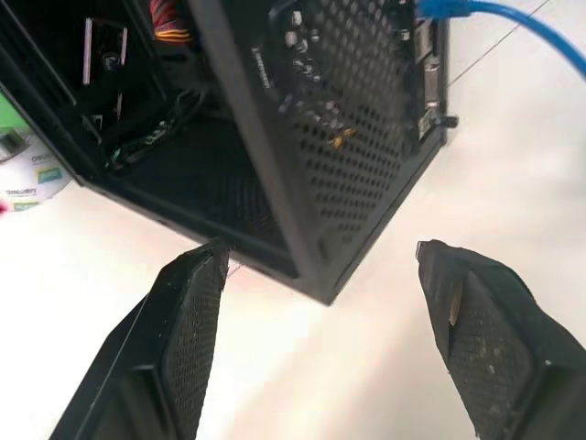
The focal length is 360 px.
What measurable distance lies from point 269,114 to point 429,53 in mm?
160

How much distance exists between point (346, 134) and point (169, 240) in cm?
19.4

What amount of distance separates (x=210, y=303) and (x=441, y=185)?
0.780ft

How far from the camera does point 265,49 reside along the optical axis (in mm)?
128

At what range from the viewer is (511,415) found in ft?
0.203

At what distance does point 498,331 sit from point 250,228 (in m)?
0.222

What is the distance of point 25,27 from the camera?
308 mm

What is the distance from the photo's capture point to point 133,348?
6.2 cm

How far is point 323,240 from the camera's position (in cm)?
19.4

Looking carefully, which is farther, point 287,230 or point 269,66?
point 287,230

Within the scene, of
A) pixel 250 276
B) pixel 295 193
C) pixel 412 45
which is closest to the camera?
pixel 295 193

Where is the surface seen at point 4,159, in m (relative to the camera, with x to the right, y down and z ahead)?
(-0.291, -0.063, 0.359)

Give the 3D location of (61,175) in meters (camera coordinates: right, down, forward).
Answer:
(-0.262, -0.052, 0.405)

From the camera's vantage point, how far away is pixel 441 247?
9.2 cm

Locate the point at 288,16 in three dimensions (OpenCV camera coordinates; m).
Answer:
(-0.002, -0.076, 0.133)

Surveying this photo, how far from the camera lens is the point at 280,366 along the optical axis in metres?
0.206

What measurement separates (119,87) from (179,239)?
197 millimetres

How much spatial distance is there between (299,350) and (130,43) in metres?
0.358

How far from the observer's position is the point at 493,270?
7.4cm

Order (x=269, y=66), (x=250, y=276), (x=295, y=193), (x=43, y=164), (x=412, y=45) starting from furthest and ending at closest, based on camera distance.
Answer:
(x=43, y=164), (x=250, y=276), (x=412, y=45), (x=295, y=193), (x=269, y=66)

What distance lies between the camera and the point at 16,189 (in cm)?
38.3

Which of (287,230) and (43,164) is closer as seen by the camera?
(287,230)

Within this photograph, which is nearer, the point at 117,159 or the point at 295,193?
the point at 295,193
